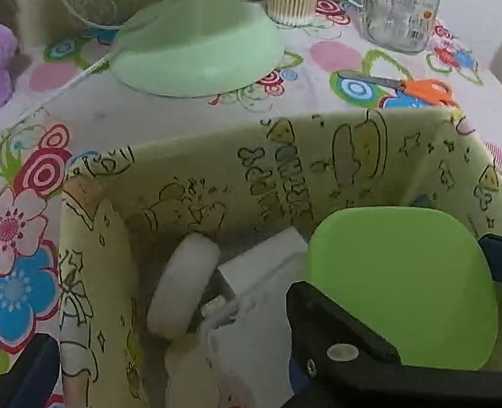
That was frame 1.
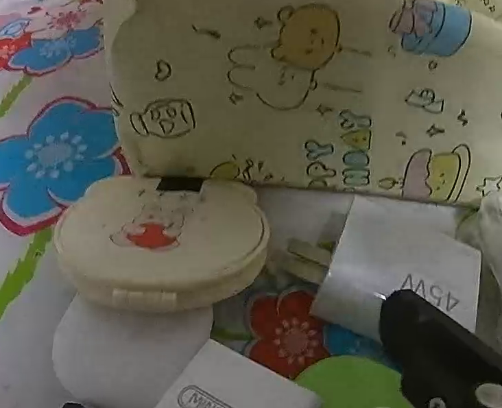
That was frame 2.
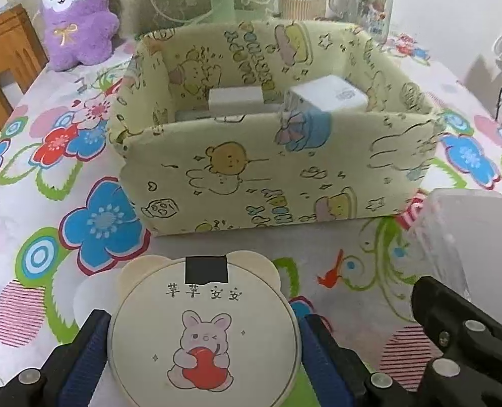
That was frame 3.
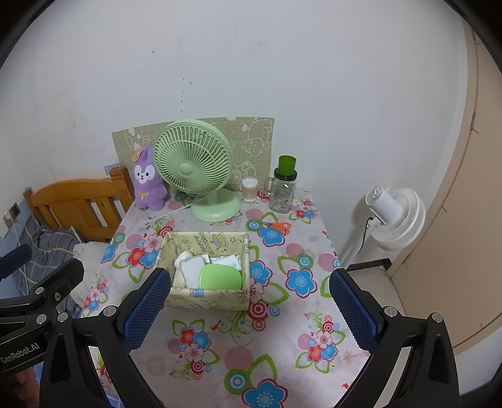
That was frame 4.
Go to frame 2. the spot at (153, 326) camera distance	12.0 cm
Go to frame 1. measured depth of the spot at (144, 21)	32.9 cm
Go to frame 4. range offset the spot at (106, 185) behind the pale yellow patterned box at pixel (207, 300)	30.0 cm
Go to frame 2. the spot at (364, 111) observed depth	14.9 cm
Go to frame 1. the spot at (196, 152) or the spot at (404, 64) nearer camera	the spot at (196, 152)
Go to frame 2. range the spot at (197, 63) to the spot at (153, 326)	8.6 cm
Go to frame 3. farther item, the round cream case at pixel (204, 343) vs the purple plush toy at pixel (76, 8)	the purple plush toy
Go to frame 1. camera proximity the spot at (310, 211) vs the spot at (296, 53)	the spot at (310, 211)
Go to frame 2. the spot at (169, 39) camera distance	12.6 cm
